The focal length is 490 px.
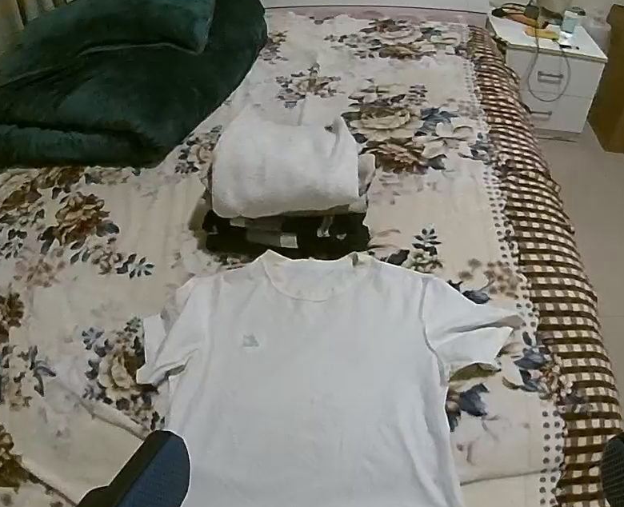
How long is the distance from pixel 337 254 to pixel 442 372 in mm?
302

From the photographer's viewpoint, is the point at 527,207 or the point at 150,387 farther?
the point at 527,207

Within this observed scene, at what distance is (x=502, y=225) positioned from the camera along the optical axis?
3.101ft

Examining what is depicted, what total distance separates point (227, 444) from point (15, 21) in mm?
1906

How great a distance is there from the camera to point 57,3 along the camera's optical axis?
1.806 metres

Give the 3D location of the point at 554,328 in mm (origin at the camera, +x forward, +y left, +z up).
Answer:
(783, -423, -129)

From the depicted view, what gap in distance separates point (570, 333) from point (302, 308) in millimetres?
478

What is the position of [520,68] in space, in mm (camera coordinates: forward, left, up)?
(1636, -749, 710)

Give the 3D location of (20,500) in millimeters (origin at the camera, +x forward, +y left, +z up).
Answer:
(657, 519, -395)

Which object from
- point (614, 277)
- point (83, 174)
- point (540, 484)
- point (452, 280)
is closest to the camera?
point (540, 484)

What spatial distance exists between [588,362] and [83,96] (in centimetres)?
128.1

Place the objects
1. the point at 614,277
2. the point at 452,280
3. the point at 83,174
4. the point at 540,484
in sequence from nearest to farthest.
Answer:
the point at 540,484, the point at 452,280, the point at 83,174, the point at 614,277

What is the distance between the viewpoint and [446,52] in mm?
1460

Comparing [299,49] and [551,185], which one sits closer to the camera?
[551,185]

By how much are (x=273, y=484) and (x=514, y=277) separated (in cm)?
56.2

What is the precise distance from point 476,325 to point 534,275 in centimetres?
17.9

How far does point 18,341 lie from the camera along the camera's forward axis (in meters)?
0.838

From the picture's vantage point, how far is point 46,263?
0.960 m

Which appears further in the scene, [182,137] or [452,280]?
[182,137]

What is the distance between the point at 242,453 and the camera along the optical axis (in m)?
0.690

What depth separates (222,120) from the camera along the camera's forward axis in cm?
124.9

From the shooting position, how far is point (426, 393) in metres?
0.712

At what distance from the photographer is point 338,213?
2.820 feet
